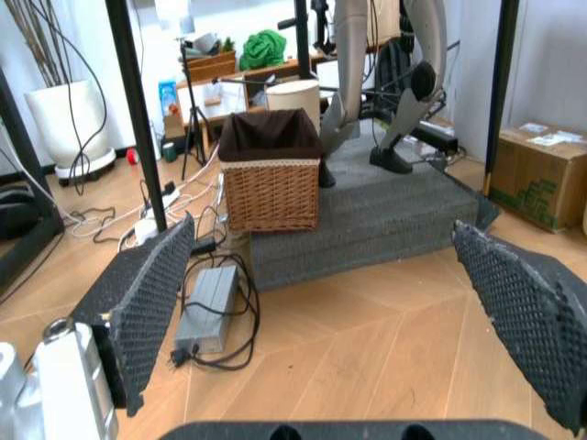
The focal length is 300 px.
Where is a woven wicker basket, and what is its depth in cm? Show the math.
Location: (271, 194)
Opposite edges: (227, 195), (317, 195)
Size in the image = 317 − 227 = 90 px
Physical size ≈ 28.8 cm
Distance from the camera = focal length × physical size ÷ size in the image = 300 × 28.8 ÷ 90 = 96.0 cm
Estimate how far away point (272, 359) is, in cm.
77.5
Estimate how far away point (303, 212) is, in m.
0.968
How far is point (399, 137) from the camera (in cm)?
118.8
